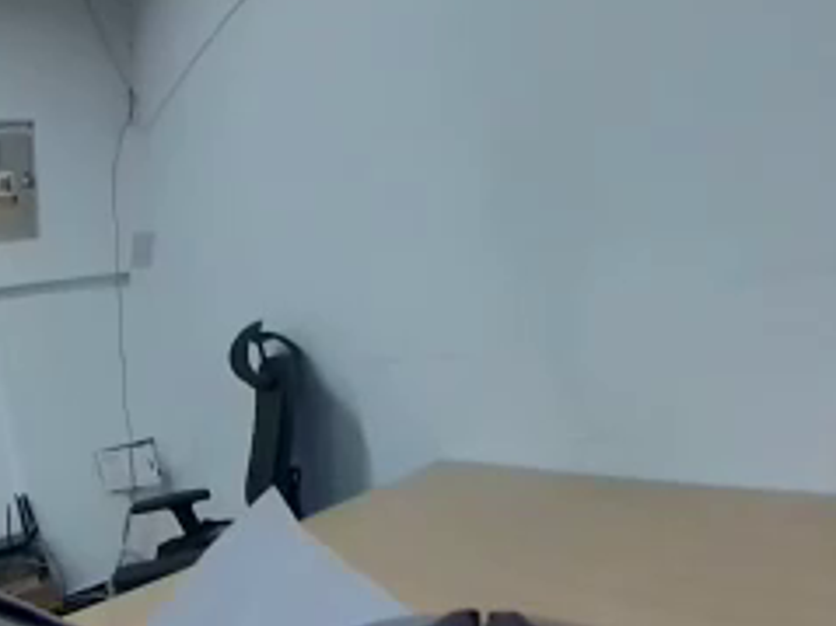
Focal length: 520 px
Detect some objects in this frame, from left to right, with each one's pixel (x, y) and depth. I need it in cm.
1. electrical panel box: [131, 466], 203.6 cm
2. black office chair: [271, 365], 128.3 cm

